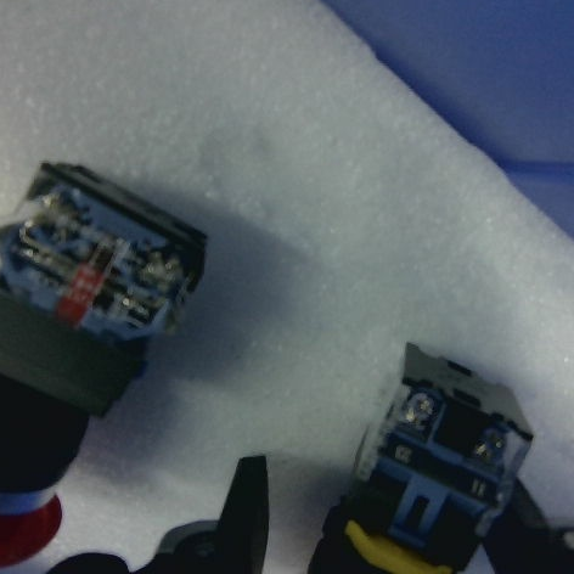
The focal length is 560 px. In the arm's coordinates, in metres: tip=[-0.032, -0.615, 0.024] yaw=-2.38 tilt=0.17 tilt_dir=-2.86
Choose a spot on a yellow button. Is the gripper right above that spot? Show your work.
Yellow button: at (438, 477)
Where the gripper would land: (368, 486)
Error right in the image ≈ 0.009 m
Error up in the image ≈ 0.022 m
Image right, in the arm's axes = (cos(yaw), sin(yaw)) = (cos(-2.38), sin(-2.38)) = (-0.724, -0.690)
Image up, in the arm's axes = (-sin(yaw), cos(yaw)) = (0.690, -0.724)
Move = error right × image right + error up × image up = 0.009 × (-0.724, -0.690) + 0.022 × (0.690, -0.724) = (0.009, -0.022) m
Goal = tip + move = (-0.032, -0.615) + (0.009, -0.022) = (-0.023, -0.637) m
Length of the move = √(0.009² + (-0.022)²) = 0.024 m
Lined up (within 0.02 m)? 0.024 ≥ 0.02, so no
